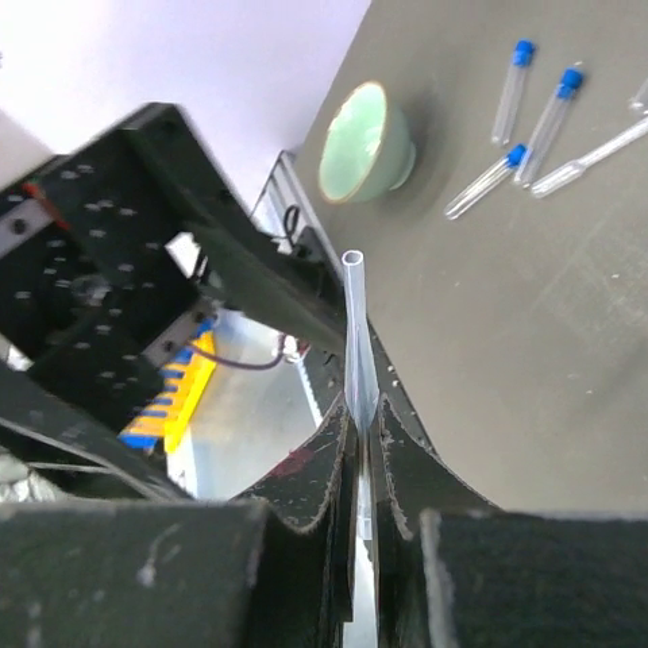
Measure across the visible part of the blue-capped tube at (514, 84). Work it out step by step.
Actual size ~ 8.2 cm
Endpoints: (498, 145), (526, 41)
Apparent size = sqrt((526 - 498)**2 + (145 - 41)**2) = 108 px
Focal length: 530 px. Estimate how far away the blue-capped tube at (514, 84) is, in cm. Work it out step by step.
Depth = focal length * actual size / apparent size = 530 * 8.2 / 108 = 40.2 cm
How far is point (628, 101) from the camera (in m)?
0.339
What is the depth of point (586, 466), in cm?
31.6
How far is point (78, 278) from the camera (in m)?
0.208
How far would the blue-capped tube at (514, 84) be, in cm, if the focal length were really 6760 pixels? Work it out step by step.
Depth = focal length * actual size / apparent size = 6760 * 8.2 / 108 = 513.3 cm
